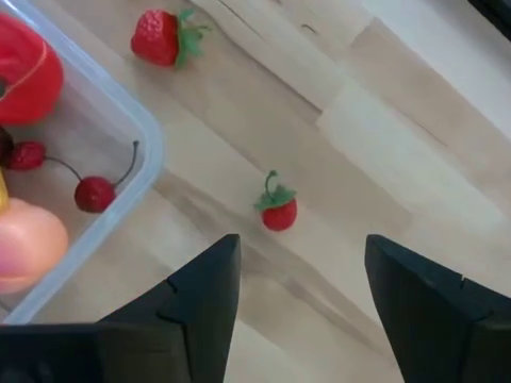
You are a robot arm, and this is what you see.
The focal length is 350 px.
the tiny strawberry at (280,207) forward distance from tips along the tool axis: 4.4 inches
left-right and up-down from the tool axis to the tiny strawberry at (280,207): left by 0.4 inches, down by 1.4 inches
